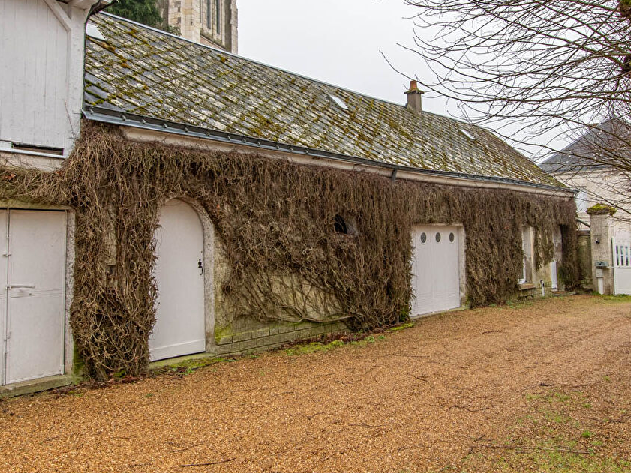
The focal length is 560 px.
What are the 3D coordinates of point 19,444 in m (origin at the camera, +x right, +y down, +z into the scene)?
(-2.52, 1.76, 5.07)

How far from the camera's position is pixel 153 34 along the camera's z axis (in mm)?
10715

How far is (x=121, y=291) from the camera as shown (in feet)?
23.7

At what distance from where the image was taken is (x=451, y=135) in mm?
17053

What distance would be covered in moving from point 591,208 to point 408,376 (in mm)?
12195

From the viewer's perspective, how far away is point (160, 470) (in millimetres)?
4427

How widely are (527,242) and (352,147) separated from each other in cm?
791

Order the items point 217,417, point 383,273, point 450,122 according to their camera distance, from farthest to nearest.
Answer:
point 450,122 → point 383,273 → point 217,417

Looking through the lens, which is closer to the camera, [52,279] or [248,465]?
[248,465]

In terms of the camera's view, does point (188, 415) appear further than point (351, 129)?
No

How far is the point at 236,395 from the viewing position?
6.58m

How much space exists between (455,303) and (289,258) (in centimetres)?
591

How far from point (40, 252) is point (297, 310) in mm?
4283

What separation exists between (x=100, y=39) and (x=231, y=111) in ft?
7.89

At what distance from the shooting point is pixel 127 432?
5.36 metres

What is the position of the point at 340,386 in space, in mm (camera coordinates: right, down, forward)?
(320, 1784, 6886)

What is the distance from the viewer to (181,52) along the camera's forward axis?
10.7 m

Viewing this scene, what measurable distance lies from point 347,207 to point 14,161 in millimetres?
5639

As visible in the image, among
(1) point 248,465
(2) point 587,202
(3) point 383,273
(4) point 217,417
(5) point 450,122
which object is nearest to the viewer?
(1) point 248,465

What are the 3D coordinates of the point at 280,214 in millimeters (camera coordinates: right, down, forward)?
(-549, -400, 9252)

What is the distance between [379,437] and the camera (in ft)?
16.3

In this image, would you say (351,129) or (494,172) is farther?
(494,172)

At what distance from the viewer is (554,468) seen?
4.09m
